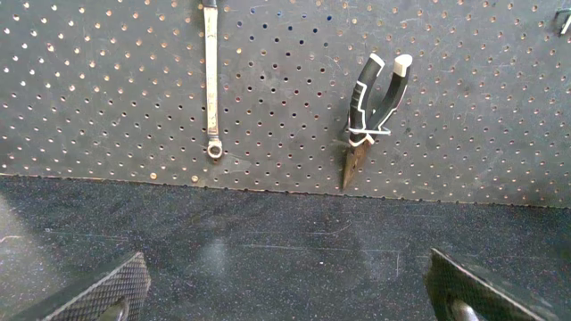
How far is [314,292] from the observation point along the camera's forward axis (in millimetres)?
258

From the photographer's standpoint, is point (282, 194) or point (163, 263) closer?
point (163, 263)

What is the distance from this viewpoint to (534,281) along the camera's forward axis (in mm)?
286

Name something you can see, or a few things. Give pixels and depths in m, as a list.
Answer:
- wrench (211, 80): 0.314 m

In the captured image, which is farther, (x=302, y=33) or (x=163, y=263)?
(x=302, y=33)

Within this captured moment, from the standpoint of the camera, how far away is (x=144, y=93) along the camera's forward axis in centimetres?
32.5

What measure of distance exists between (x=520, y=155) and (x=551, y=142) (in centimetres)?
3.6

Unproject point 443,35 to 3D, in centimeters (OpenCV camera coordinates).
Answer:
(17.3, -13.2, 30.1)

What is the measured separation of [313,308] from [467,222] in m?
0.236

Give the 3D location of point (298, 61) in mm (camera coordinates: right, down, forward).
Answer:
(21, -108, 311)

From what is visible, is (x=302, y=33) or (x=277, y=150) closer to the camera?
(x=302, y=33)

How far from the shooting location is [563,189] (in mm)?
382

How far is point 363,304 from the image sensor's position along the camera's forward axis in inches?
9.91

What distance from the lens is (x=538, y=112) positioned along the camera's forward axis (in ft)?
1.105

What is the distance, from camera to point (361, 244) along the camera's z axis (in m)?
0.312

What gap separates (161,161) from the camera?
362mm

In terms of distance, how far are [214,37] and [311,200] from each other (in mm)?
221

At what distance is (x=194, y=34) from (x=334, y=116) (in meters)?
0.176
